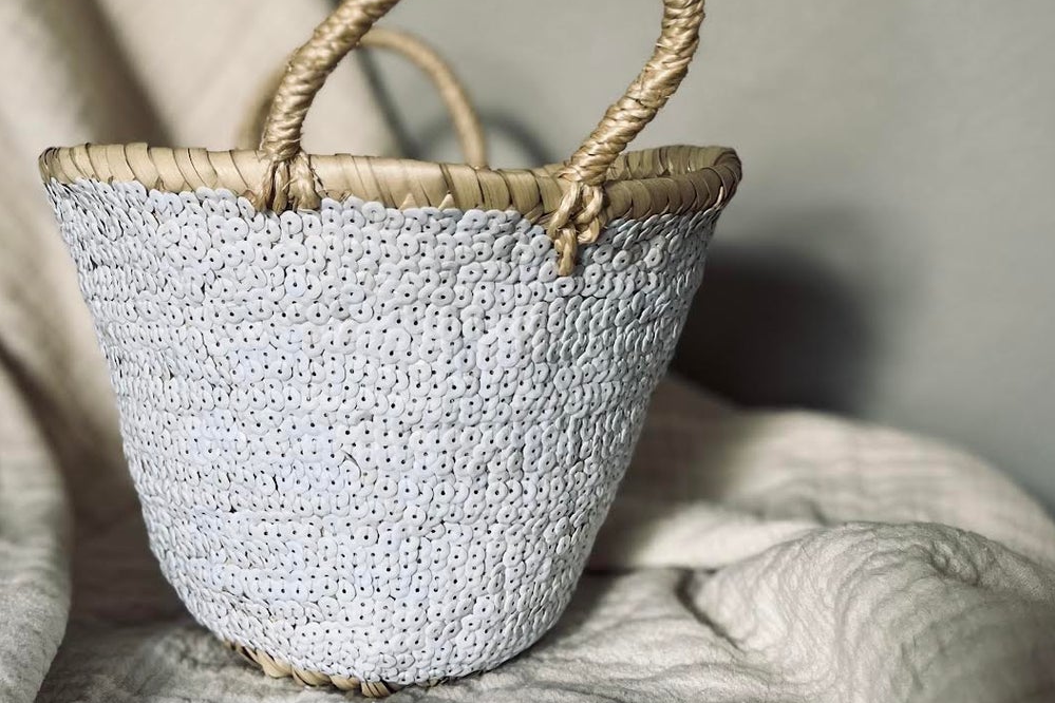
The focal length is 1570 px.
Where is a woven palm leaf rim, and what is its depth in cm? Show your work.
Location: (416, 179)
Edges: (38, 167), (734, 186)
Size in the image = sqrt((734 - 38)**2 + (186 - 167)**2) = 696 px
Actual size ~ 18.9 cm
Distance from the camera = focal length * actual size / size in the image = 1570 * 18.9 / 696 = 42.6 cm
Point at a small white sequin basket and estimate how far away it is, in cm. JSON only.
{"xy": [395, 347], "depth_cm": 43.4}
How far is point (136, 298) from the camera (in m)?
0.455
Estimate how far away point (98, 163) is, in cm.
43.8
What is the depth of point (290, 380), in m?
0.442
